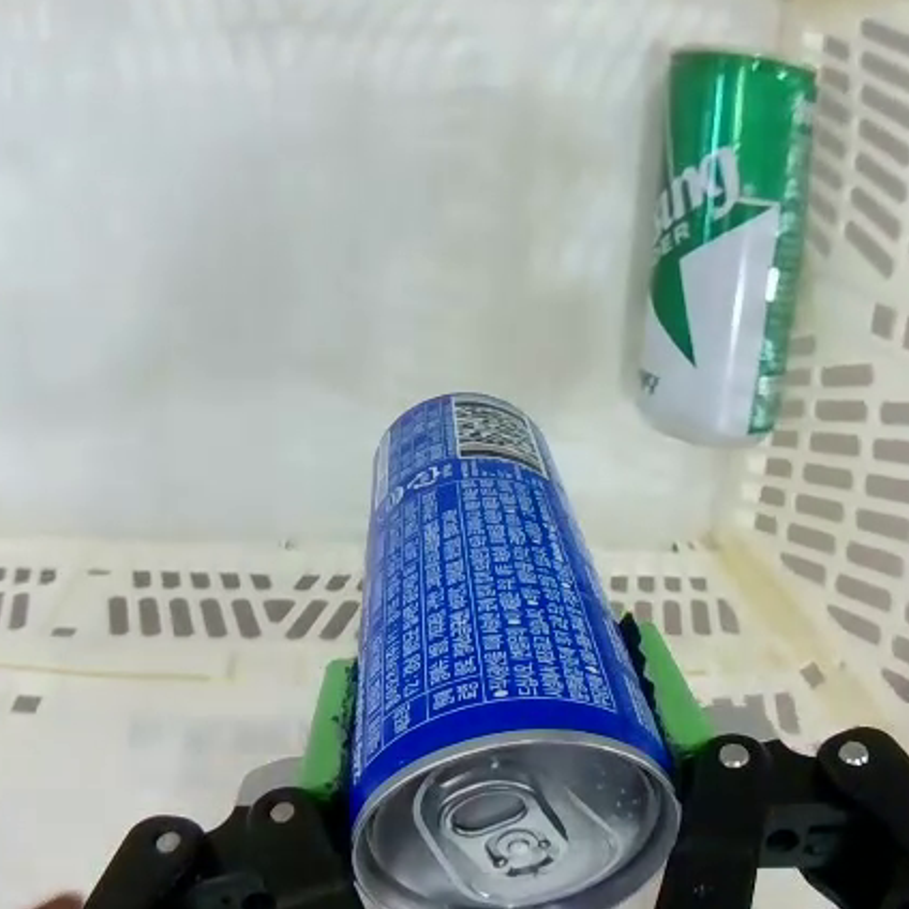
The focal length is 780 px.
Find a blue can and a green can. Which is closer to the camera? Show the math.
Blue can: at (492, 650), depth ≈ 11.4 cm
Green can: at (725, 236), depth ≈ 22.7 cm
Depths: 11.4 < 22.7
Answer: blue can
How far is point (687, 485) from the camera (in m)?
0.311
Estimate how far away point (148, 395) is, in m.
0.280
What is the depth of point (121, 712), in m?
0.208
